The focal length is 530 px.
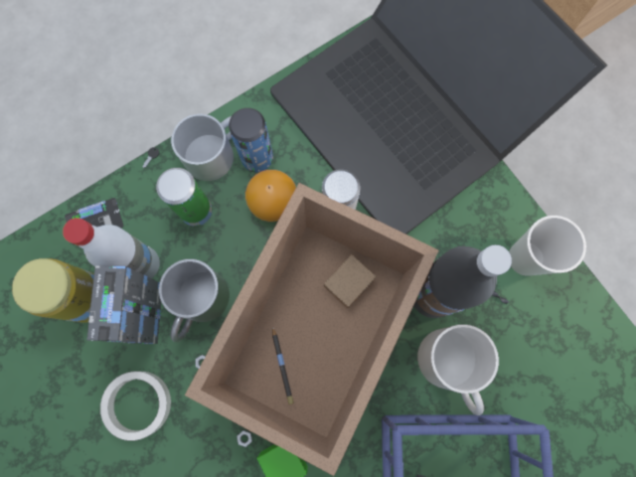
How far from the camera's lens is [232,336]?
670 mm

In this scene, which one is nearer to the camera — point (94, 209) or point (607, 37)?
point (94, 209)

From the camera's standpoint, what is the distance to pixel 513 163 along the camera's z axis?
154.4 cm

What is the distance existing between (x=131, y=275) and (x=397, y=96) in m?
0.515

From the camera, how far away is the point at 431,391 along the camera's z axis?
799mm

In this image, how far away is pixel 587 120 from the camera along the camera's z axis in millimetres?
1573

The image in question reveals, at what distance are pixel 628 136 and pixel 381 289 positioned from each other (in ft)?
3.819

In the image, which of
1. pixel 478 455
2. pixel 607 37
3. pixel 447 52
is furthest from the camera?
pixel 607 37

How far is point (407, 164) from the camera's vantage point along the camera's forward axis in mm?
864

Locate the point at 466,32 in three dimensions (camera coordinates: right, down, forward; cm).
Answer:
(23.1, -32.1, 82.1)

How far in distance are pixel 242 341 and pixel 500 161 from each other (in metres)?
0.503

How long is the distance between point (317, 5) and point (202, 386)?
1.376 m

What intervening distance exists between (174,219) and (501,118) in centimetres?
54.8

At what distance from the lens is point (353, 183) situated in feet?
2.396

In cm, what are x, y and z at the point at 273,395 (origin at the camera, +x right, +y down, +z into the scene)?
(-6.7, 23.6, 79.5)

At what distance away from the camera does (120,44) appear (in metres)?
1.630

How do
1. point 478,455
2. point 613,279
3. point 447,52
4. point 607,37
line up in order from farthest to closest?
point 607,37, point 613,279, point 447,52, point 478,455

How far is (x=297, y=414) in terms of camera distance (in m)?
0.789

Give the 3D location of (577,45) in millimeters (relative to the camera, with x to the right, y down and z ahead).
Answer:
(357, -265, 725)

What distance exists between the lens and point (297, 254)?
0.842 m

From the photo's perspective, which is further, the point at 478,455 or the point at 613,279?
the point at 613,279

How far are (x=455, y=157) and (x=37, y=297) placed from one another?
2.136ft

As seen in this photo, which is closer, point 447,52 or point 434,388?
point 434,388
